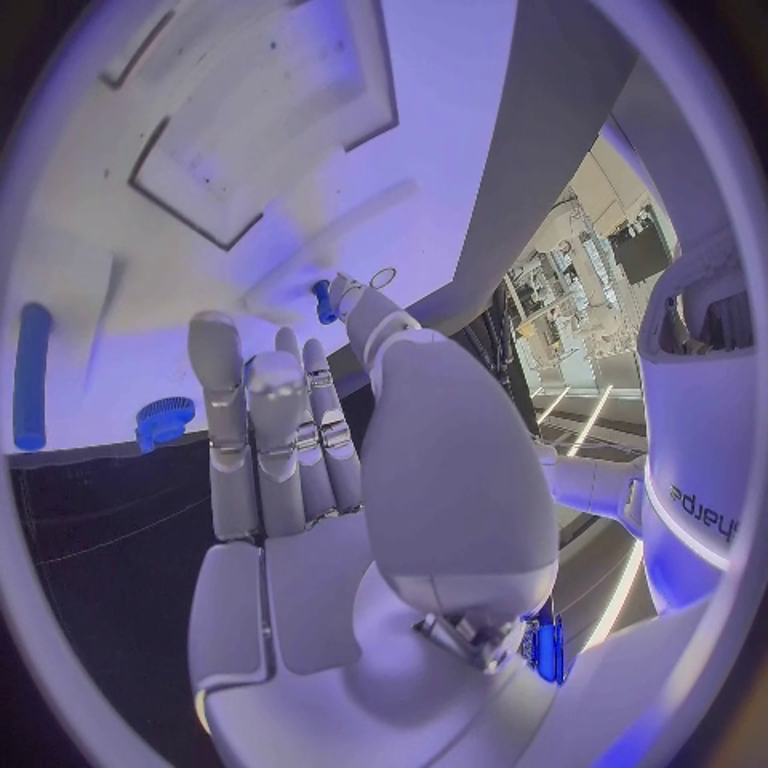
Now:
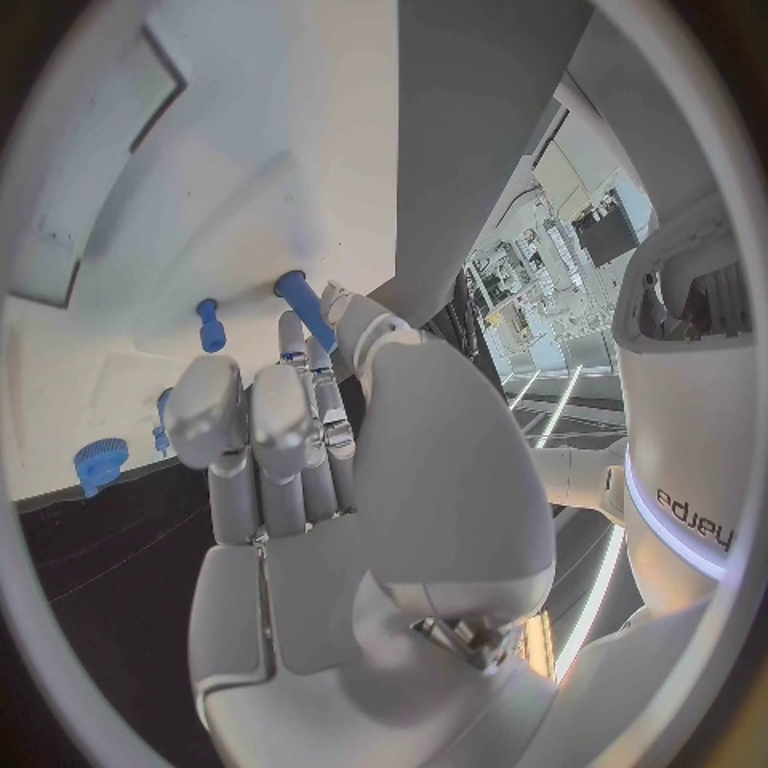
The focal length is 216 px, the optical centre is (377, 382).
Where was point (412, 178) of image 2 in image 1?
[481, 205]
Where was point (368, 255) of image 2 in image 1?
[437, 263]
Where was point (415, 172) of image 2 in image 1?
[484, 200]
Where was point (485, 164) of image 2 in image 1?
[536, 193]
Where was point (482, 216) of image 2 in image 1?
[527, 235]
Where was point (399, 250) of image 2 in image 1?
[459, 261]
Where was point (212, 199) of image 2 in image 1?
[350, 202]
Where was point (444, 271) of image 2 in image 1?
[491, 278]
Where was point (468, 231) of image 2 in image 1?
[514, 247]
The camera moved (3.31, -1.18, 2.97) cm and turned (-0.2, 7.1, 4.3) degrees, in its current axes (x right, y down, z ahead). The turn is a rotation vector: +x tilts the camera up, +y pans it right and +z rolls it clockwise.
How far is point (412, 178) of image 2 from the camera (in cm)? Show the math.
Same point in image 1: (481, 205)
Lens distortion: too large to triangulate
Depth by eye: about 11.2 cm
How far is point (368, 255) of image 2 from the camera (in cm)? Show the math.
Same point in image 1: (437, 263)
Lens distortion: too large to triangulate
Depth by eye: about 16.4 cm
